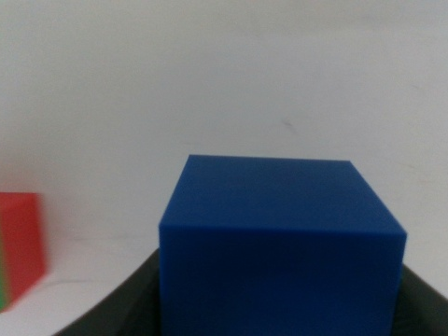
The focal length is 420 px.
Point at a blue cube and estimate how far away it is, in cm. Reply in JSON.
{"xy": [284, 236], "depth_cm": 9.3}
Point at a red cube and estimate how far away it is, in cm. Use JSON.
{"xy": [16, 210], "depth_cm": 22.0}
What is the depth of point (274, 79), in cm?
24.1
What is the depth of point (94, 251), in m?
0.26
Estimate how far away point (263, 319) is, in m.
0.10
